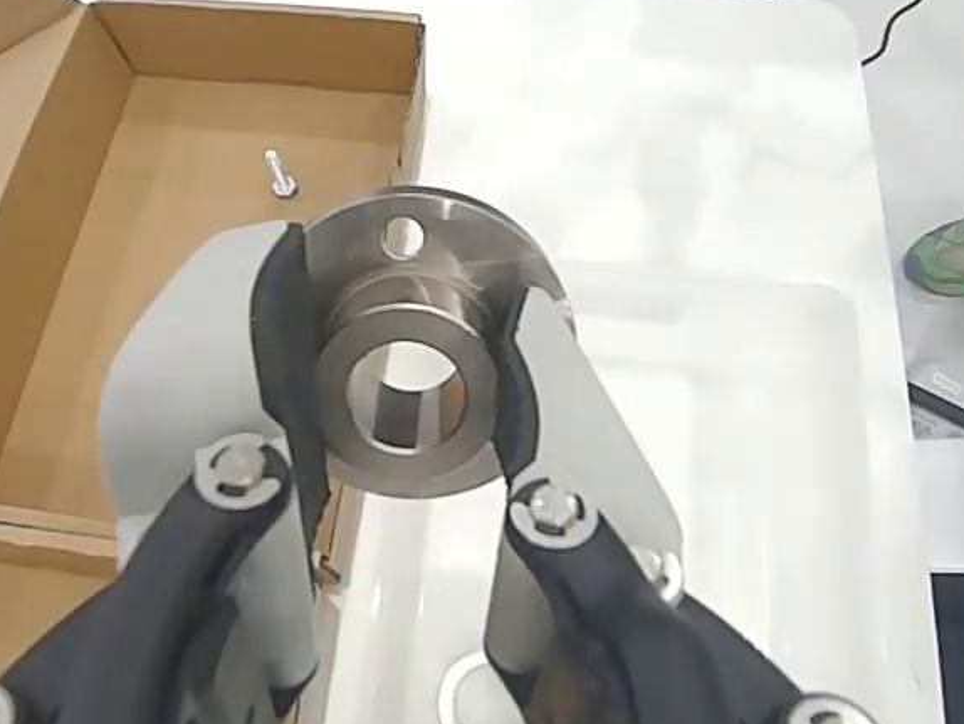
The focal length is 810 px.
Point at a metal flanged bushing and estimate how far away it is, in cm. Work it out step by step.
Pixel: (419, 279)
Edges: (429, 189), (448, 494)
Apparent size = √((448 - 429)² + (494 - 189)²) = 306 px
Physical size ≈ 5.2 cm
Depth = focal length · physical size / apparent size = 810 · 5.2 / 306 = 13.8 cm
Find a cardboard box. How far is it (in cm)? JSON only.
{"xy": [15, 162], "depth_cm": 44.8}
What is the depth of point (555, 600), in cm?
8.3
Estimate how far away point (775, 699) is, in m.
0.077
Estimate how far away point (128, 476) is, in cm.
9.5
